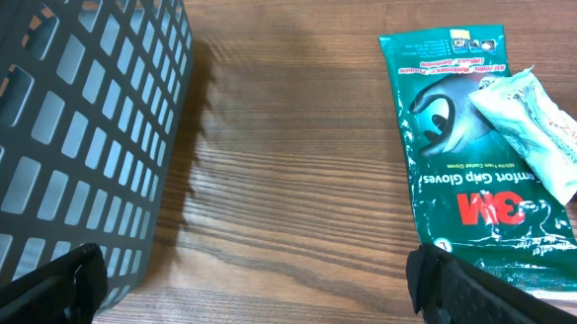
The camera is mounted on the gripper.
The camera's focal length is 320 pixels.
Laying a cloth over one half of the frame, right or left, which half leaves the green packet at (490, 215) covered?

Right.

Is the strip of image to the left of the green packet at (490, 215) wider than the strip to its right?

Yes.

